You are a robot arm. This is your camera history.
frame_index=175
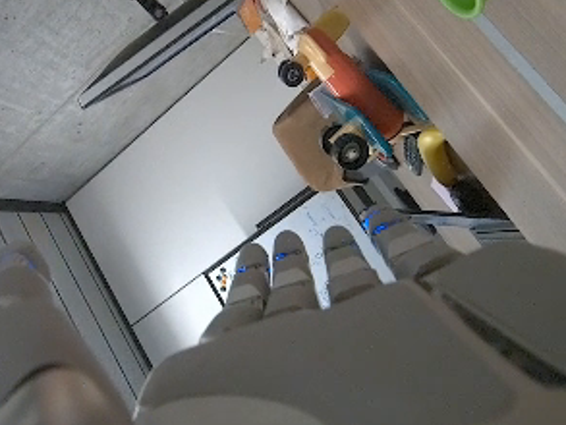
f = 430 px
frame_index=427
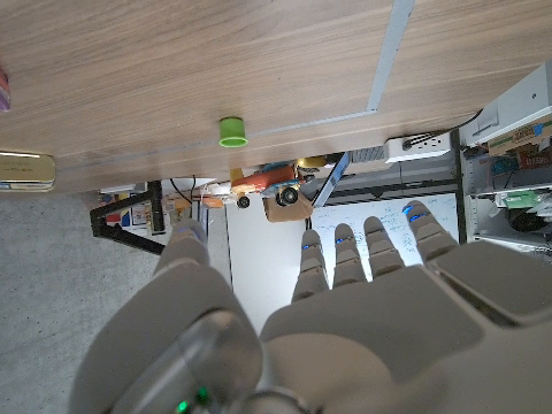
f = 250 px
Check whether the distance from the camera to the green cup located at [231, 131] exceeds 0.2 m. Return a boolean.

true

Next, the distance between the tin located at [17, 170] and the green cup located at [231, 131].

0.42 m

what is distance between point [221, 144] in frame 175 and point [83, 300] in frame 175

1.15 m

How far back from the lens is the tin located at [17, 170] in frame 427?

0.50 m

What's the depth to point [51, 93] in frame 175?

1.70 m

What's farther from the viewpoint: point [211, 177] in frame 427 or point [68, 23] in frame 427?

point [211, 177] in frame 427

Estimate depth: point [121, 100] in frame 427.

0.35 m

